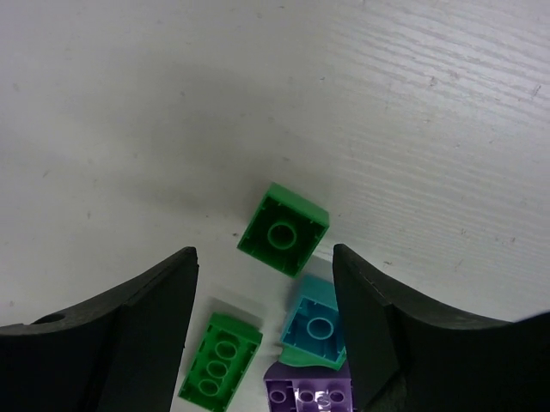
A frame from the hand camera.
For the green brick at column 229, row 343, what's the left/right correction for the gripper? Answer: Left by 2 cm.
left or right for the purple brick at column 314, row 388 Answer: Right.
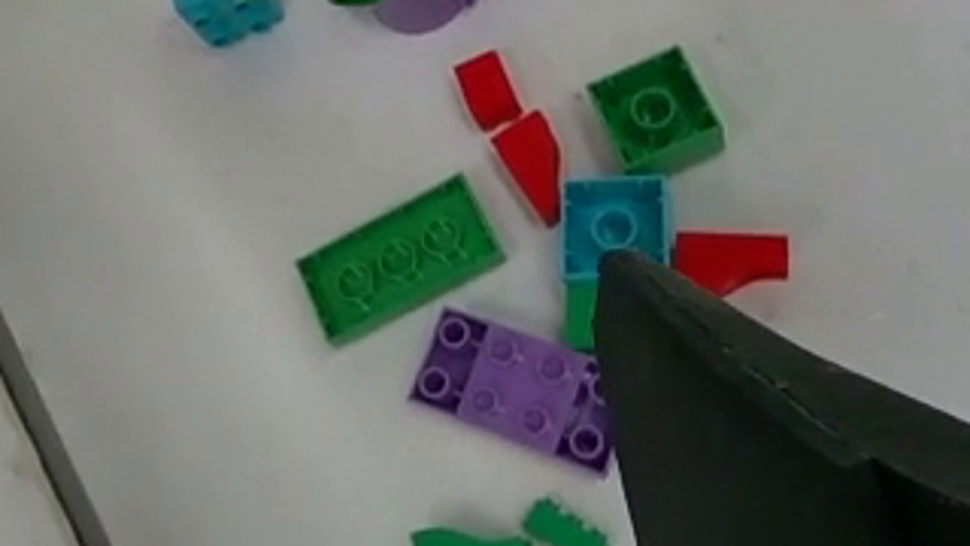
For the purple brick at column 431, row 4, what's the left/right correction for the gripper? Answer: Right by 5 cm.
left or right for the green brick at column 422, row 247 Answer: Right.
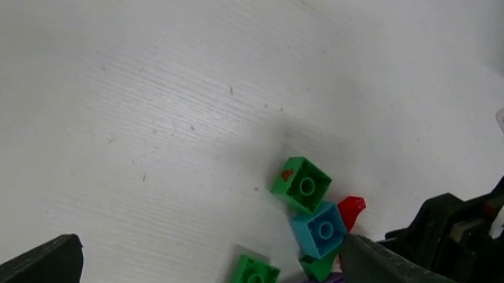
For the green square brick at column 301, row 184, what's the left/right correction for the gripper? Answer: Right by 6 cm.
